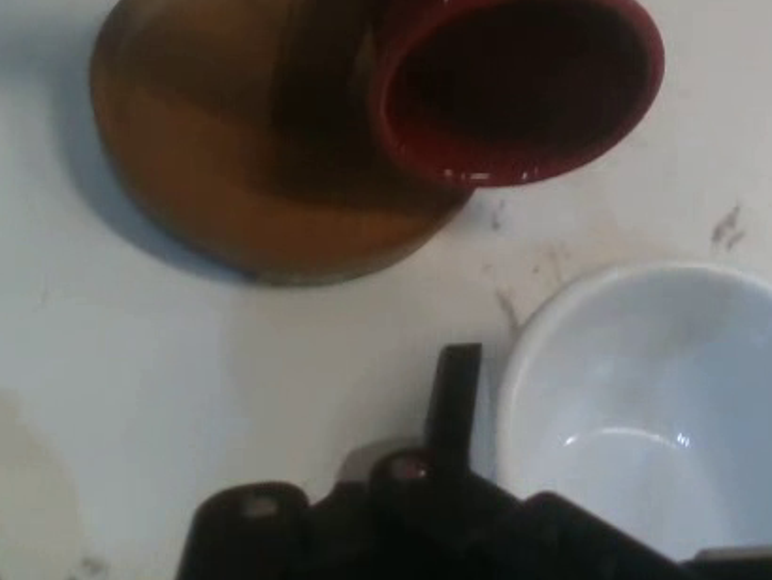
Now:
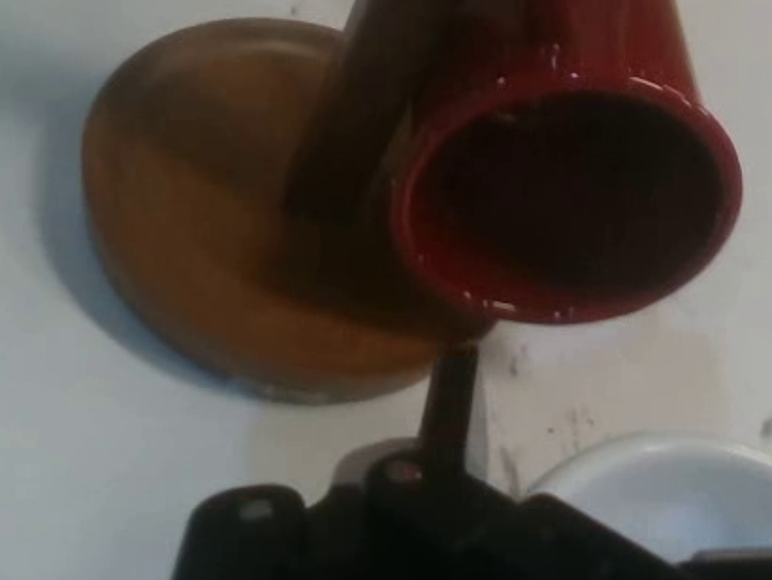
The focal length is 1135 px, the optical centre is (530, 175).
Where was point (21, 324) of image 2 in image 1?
[78, 261]
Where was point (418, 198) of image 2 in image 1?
[391, 100]
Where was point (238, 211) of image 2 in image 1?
[236, 132]
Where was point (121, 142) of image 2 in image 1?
[122, 89]
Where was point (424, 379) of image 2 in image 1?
[422, 246]
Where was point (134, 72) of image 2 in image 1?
[117, 23]
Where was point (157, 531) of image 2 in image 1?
[231, 407]
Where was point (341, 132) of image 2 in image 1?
[313, 52]
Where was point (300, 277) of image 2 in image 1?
[301, 180]
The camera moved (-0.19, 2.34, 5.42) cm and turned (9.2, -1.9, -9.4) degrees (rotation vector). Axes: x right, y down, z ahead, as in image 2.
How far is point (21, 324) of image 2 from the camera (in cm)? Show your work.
In image 1: (78, 261)
Lens distortion: small
Without the rotation = (78, 261) rotated by (-9.2, 1.9, 9.4) degrees = (89, 372)
Disparity in x = 89 - 21 = 68 px
Pixels from centre = 89 - 530 = -441 px
Depth = (focal length * move right - pixels from centre * move ahead) / disparity = (1135 * (-0.19) - (-441) * 5.42) / 68 = (-215.65 - (-2390.22)) / 68 = 2174.57 / 68 = 32.0 cm
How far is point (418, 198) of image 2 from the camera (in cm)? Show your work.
In image 1: (391, 100)
Lens distortion: small
Without the rotation = (391, 100) rotated by (-9.2, 1.9, 9.4) degrees = (428, 263)
Disparity in y = 263 - 198 = 65 px
Pixels from centre = 263 - 175 = 88 px
Depth = (focal length * move down - pixels from centre * move ahead) / disparity = (1135 * 2.34 - 88 * 5.42) / 65 = (2655.9 - 476.96) / 65 = 2178.94 / 65 = 33.5 cm
